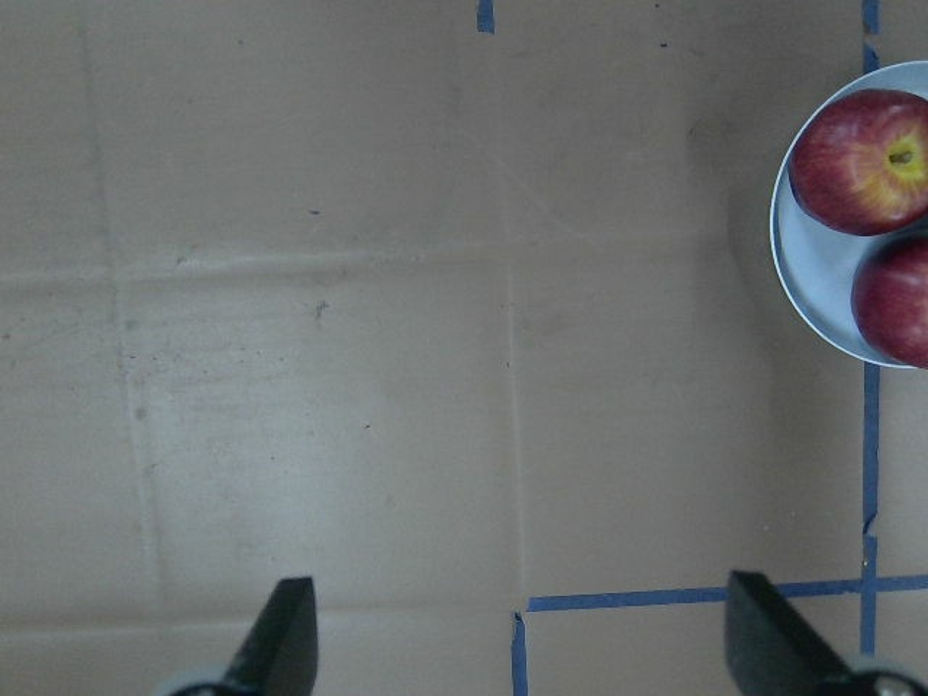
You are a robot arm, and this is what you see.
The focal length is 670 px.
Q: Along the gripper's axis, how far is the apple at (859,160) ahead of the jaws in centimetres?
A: 20.8
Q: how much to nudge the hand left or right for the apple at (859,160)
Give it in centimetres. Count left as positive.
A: -19.2
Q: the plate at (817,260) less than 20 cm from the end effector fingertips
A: Nope
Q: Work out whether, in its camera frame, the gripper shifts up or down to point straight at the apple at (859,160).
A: up
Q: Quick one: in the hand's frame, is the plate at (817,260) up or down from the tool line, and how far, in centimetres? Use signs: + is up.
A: 8.3
